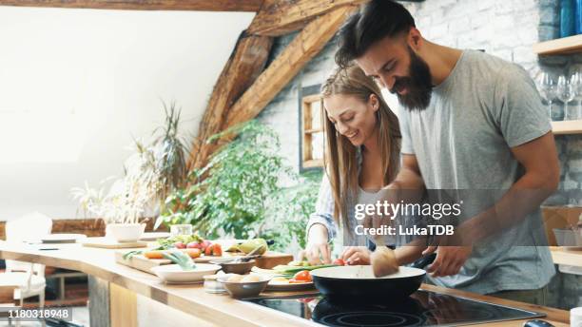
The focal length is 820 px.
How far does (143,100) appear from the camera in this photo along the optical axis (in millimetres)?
7344

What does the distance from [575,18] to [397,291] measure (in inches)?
99.2

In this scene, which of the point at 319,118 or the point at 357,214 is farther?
the point at 319,118

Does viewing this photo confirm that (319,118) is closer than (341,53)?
No

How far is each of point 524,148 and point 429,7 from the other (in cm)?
318

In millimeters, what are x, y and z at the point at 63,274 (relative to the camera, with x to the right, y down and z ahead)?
(-2088, 1016, 7504)

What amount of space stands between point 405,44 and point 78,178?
19.2 ft

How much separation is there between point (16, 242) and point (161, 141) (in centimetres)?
286

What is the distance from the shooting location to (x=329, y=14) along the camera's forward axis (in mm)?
5969

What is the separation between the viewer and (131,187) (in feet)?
23.4

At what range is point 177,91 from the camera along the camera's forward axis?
24.3ft

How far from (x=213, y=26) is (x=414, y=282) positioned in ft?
16.8

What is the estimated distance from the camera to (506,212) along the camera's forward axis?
225 centimetres

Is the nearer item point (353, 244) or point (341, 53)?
point (341, 53)

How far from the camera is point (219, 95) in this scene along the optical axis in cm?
743

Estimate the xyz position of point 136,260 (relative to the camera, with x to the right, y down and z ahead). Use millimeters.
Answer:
(-597, 377, 3162)

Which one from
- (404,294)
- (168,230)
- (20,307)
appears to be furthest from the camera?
(168,230)

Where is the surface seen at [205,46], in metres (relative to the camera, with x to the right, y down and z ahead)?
(-0.74, -1.02, 7.08)

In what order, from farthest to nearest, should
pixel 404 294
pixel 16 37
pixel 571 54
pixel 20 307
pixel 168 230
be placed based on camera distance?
pixel 168 230 > pixel 16 37 > pixel 20 307 > pixel 571 54 > pixel 404 294

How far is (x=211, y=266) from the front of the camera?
2816 millimetres

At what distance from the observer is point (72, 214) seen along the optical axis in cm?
784

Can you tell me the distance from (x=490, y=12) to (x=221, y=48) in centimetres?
308

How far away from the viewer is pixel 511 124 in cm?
220
